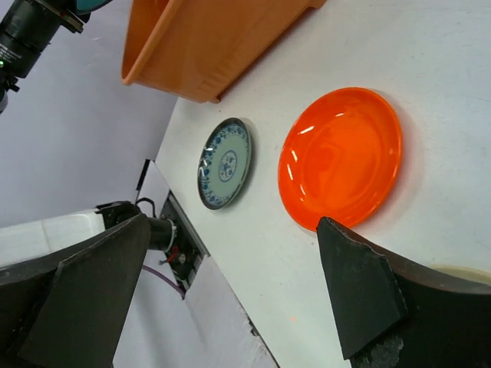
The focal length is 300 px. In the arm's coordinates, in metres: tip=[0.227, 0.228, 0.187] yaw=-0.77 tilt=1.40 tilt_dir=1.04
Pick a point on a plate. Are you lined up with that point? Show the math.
Plate: at (341, 152)
Spot straight below the gripper: (403, 258)
Gap right in the picture ~ -0.038 m
Gap up in the picture ~ 0.112 m
Picture right, in the arm's axes = (cos(yaw), sin(yaw)) = (cos(-0.77), sin(-0.77)) = (0.718, -0.696)
Picture up, in the arm's axes = (-sin(yaw), cos(yaw)) = (0.696, 0.718)
Move = gap right * picture right + gap up * picture up = -0.038 * (0.718, -0.696) + 0.112 * (0.696, 0.718) = (0.051, 0.107) m
Target = tip + move = (0.227, 0.228) + (0.051, 0.107) = (0.278, 0.335) m
Length of the move = sqrt(0.051**2 + 0.107**2) = 0.119 m
Lined up (within 0.02 m)? 0.119 >= 0.02, so no
